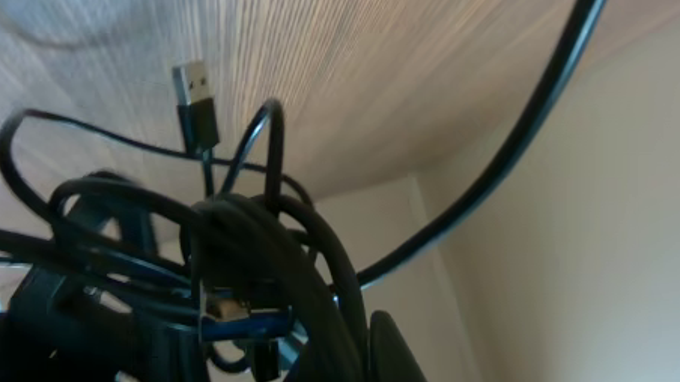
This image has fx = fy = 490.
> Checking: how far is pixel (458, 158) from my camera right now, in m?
0.841 meters
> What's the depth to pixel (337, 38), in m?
0.260 meters
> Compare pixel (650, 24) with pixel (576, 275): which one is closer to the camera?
Pixel (650, 24)
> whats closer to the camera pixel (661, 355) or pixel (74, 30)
Pixel (74, 30)
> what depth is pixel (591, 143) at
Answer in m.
0.547 meters
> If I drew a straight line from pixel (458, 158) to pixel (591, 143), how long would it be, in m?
0.306 meters
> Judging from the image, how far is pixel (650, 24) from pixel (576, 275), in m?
0.348 meters
